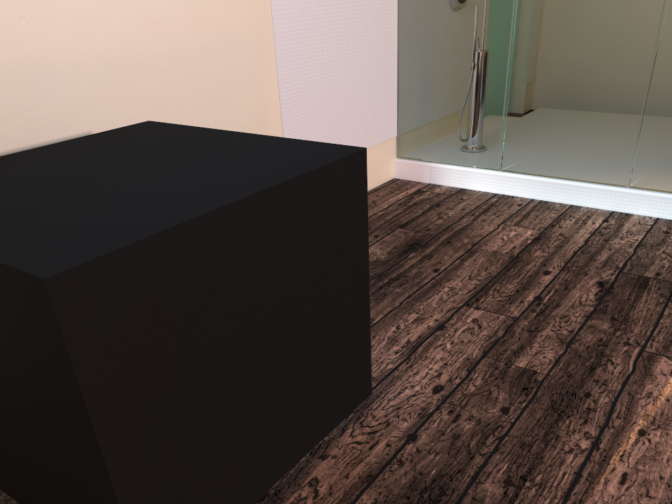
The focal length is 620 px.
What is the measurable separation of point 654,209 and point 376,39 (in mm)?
1704

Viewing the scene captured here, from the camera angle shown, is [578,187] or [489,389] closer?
[489,389]

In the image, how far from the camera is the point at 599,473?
1573mm

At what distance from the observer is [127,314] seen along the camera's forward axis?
104 centimetres

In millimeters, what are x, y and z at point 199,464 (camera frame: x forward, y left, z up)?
(1308, 290, -452)

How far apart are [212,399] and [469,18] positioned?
2770 mm

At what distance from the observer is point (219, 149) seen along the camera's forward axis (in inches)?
62.3

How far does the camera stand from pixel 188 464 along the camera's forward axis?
50.3 inches

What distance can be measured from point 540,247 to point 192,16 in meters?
1.79

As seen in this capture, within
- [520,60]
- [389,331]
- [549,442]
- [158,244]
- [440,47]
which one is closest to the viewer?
[158,244]

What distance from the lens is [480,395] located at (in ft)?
6.18

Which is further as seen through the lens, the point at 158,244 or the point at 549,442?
the point at 549,442

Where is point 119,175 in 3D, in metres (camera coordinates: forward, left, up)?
(1.40, 0.48, 0.17)

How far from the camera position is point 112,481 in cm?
111

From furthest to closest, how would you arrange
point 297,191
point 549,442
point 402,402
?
point 402,402 → point 549,442 → point 297,191

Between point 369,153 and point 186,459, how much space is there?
2.66m

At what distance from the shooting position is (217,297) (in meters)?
1.22

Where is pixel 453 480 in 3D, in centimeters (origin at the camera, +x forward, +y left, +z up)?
(157, -30, -58)

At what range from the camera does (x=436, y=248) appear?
2.92m

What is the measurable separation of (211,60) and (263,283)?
4.99ft

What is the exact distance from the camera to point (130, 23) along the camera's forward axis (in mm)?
2219

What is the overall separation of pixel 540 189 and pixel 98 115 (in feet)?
7.66
